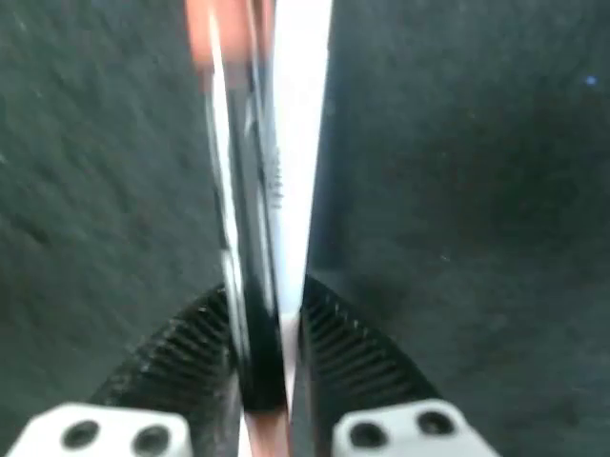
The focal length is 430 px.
1. i need the depth for pixel (x=85, y=271)
14.3 centimeters.
2. i need the depth for pixel (x=143, y=214)
12.9 centimeters.
3. i need the depth for pixel (x=156, y=216)
12.9 centimeters.
4. i need the depth for pixel (x=317, y=208)
12.4 centimeters.
5. i need the depth for pixel (x=91, y=361)
16.9 centimeters.
